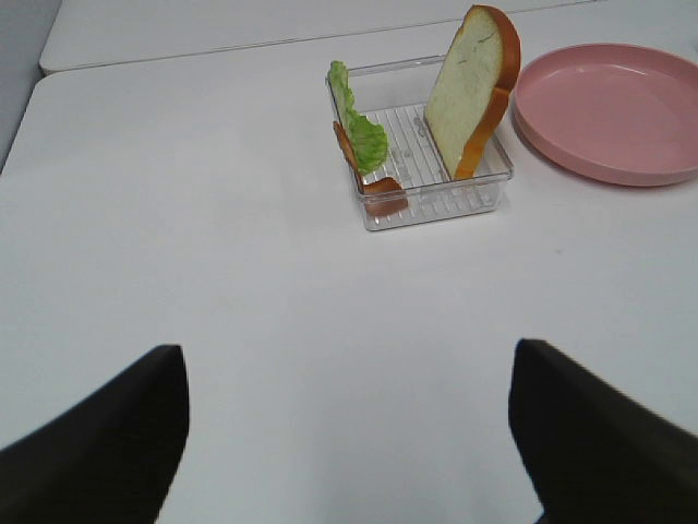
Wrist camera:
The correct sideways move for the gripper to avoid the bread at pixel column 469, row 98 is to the left.
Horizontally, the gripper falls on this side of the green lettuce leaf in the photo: left
